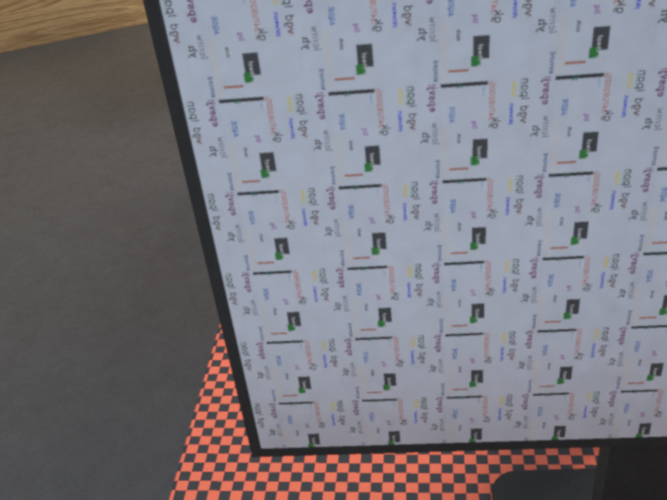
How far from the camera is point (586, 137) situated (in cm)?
46.0

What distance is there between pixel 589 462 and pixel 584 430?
20.1 centimetres

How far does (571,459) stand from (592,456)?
0.068 feet

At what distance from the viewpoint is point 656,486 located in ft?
2.16

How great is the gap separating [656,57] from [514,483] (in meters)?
0.46

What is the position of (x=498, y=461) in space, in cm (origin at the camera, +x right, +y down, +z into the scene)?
(16.2, 20.8, 79.7)

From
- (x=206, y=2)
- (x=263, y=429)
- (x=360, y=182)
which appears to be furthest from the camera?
(x=263, y=429)

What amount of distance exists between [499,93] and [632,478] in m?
0.37

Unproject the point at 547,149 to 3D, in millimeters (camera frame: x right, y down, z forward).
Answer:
(123, -58, 466)

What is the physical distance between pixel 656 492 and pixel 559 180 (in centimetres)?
33.0

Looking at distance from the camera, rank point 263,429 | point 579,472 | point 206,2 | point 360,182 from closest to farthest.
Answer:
point 206,2
point 360,182
point 263,429
point 579,472

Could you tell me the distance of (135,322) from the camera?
225.5 centimetres

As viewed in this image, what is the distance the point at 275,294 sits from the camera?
54.0cm

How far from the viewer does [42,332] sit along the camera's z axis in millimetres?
2259

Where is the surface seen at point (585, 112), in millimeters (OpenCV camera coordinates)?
(140, -77, 451)

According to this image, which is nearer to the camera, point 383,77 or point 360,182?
point 383,77

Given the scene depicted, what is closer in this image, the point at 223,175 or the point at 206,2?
the point at 206,2

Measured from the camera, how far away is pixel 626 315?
0.54 metres

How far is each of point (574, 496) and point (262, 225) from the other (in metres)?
0.43

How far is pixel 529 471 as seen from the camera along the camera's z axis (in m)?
0.77

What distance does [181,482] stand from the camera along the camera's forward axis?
0.81 metres

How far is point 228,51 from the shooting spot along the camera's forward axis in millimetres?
438

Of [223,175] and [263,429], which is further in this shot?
[263,429]
